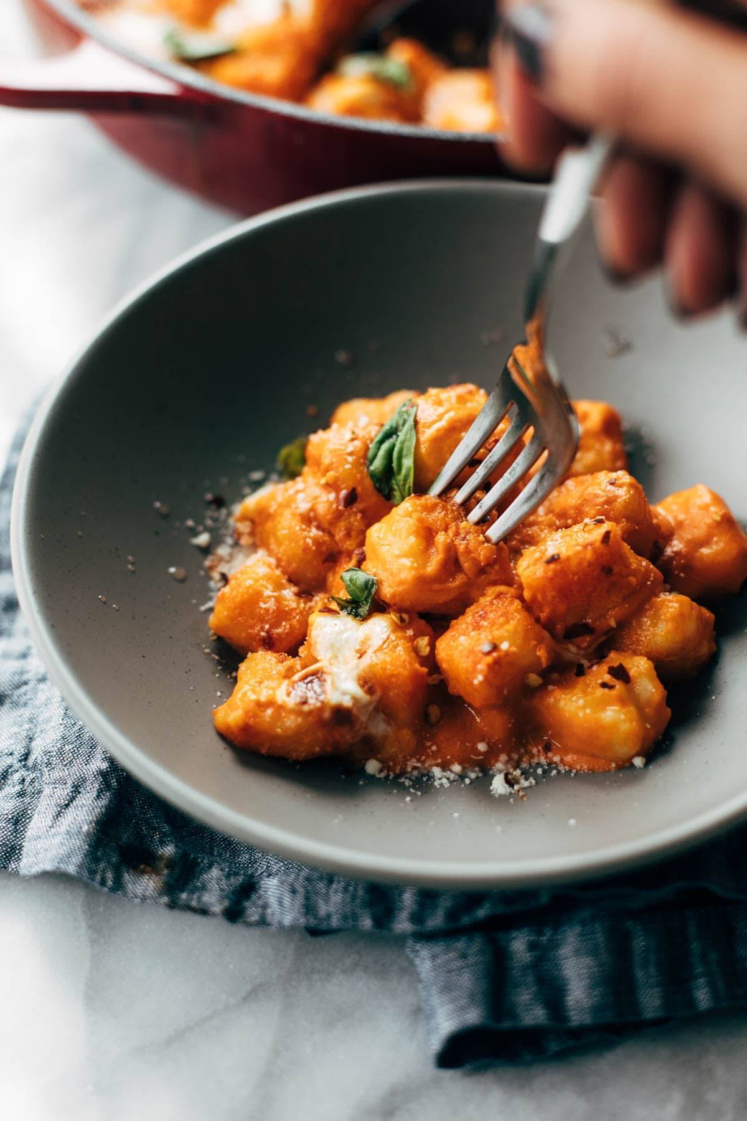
Query: Which is the closer of the two, the fork handle at pixel x=564, y=215 or the fork tine at pixel x=473, y=438? Use a full sentence.
Result: Checking the fork handle at pixel x=564, y=215 against the fork tine at pixel x=473, y=438, the one with less depth is the fork handle.
Query: Which one's nearer, the point at x=688, y=29 or the silver fork? Use a full sentence.
Result: From the camera's viewpoint, the closer of the point at x=688, y=29 and the silver fork is the point at x=688, y=29.
Query: How far from the camera would you say the green basil garnish at pixel x=394, y=455 is in cm? Use a full sentence.
Result: From the lens, the green basil garnish at pixel x=394, y=455 is about 42.8 centimeters away.
Query: What distance separates the point at x=486, y=433 from the camera in cm? Tell me briefly.
Result: The point at x=486, y=433 is at a depth of 41.5 centimeters.
Query: Where along the depth axis is the point at x=466, y=435, counting from the camera in cm? Answer in a sentence.
Result: The camera's distance to the point at x=466, y=435 comes out to 42.0 centimeters.
Query: How far into the scene is the point at x=189, y=611, counting from the camera in cm? Use a full sentence.
Result: The z-distance from the camera to the point at x=189, y=611 is 43.3 centimeters.
Query: Say how far the point at x=688, y=29 is from the fork tine at pixel x=473, y=438. In cm, please. Use a full sentence.
Result: Between the point at x=688, y=29 and the fork tine at pixel x=473, y=438, the distance is 14.1 centimeters.
